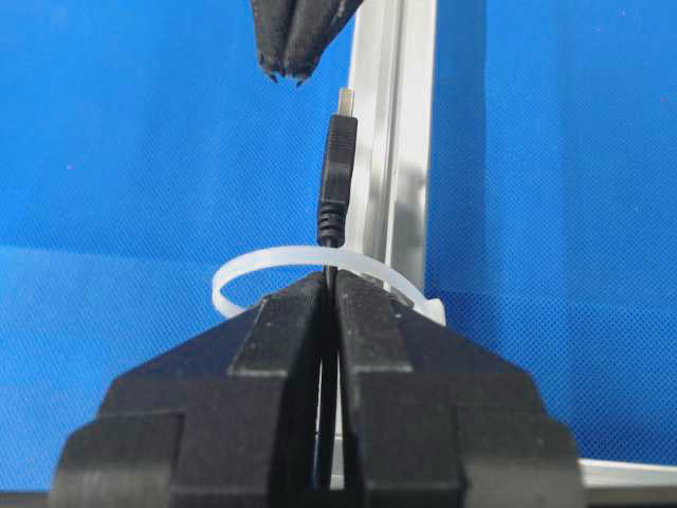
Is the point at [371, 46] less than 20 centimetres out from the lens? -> Nope.
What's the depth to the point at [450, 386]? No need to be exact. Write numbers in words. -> Eight centimetres.
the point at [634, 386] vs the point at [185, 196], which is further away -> The point at [185, 196].
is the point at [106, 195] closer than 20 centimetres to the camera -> Nope.
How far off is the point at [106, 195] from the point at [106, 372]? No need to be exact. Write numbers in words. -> Seven centimetres.
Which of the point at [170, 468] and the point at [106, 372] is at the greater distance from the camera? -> The point at [106, 372].
